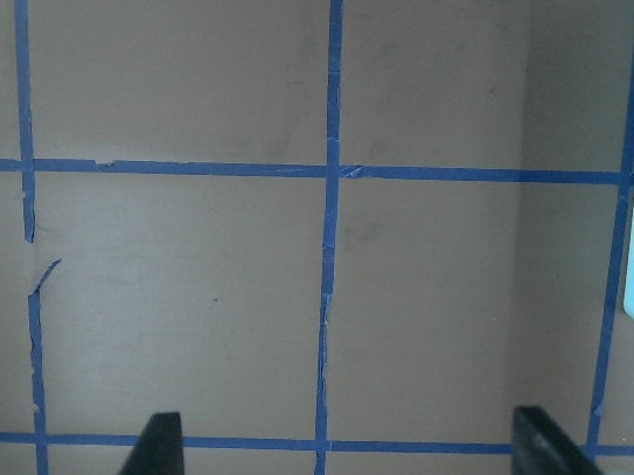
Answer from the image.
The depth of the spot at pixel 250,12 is 413 mm.
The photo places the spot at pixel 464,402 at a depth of 477 mm.
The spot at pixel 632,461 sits 492 mm from the camera.
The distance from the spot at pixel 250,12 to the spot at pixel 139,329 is 275 mm.
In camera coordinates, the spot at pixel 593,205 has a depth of 448 mm.
